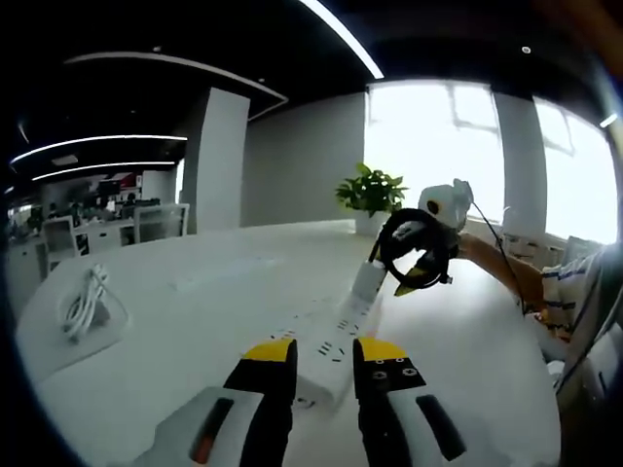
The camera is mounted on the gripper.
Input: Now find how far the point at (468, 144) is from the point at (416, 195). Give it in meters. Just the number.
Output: 0.92
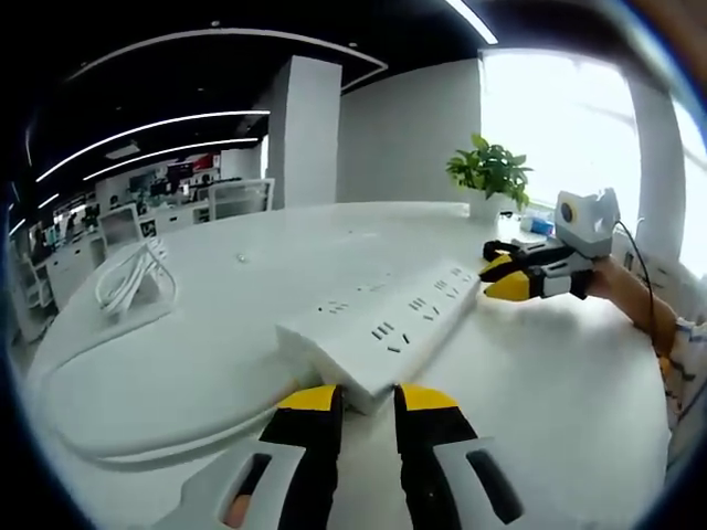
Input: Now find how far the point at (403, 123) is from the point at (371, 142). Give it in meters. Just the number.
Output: 0.58
